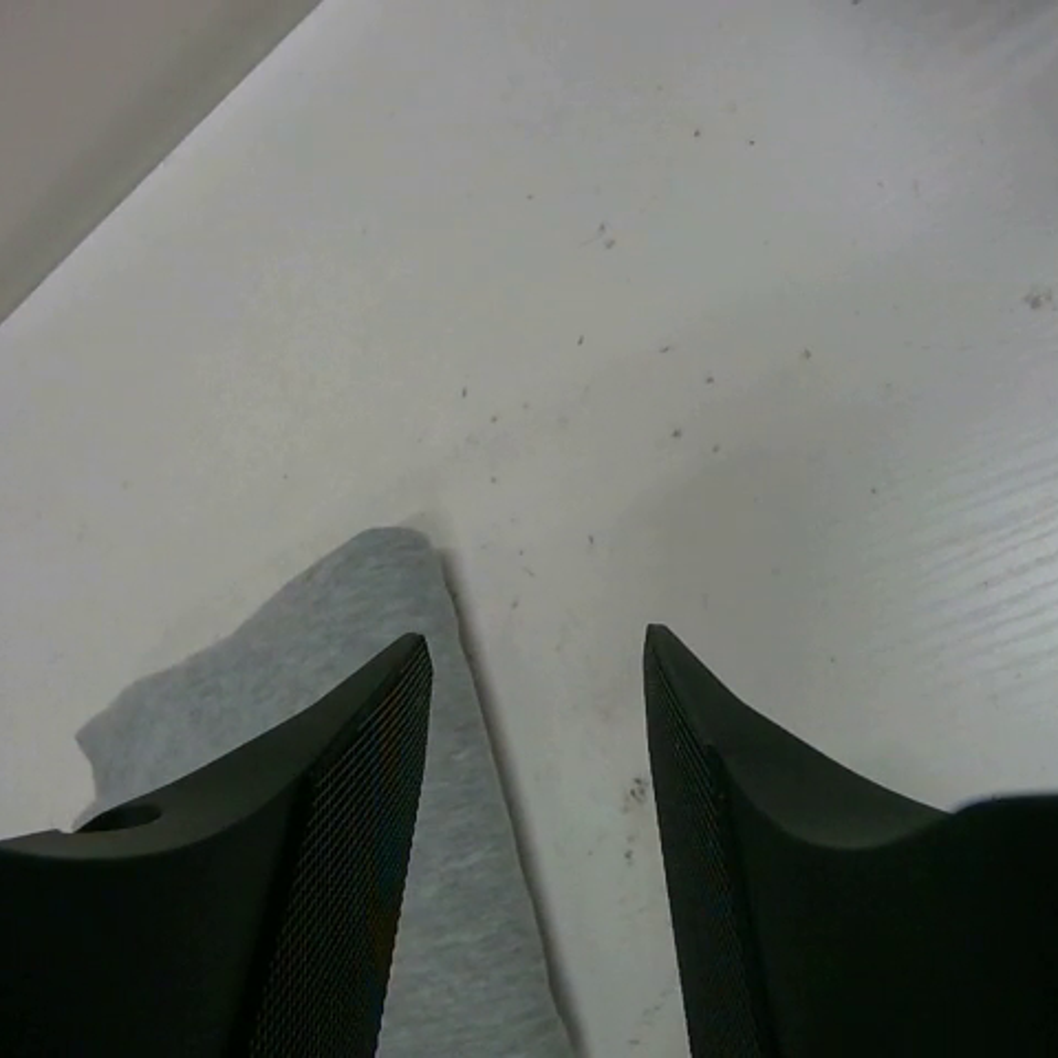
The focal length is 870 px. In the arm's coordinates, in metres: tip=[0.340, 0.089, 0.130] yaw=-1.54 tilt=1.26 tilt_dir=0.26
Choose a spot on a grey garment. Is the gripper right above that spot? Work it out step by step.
Grey garment: at (468, 986)
Going straight down, the gripper lands at: (783, 709)
Error right in the image ≈ -0.105 m
Error up in the image ≈ -0.076 m
Image right, in the arm's axes = (cos(yaw), sin(yaw)) = (cos(-1.54), sin(-1.54)) = (0.031, -1.000)
Image up, in the arm's axes = (-sin(yaw), cos(yaw)) = (1.000, 0.031)
Move = error right × image right + error up × image up = -0.105 × (0.031, -1.000) + (-0.076) × (1.000, 0.031) = (-0.079, 0.103) m
Target = tip + move = (0.340, 0.089) + (-0.079, 0.103) = (0.261, 0.192) m
Distance to move = √((-0.079)² + 0.103²) = 0.130 m
Lined up (within 0.02 m)? 0.130 ≥ 0.02, so no
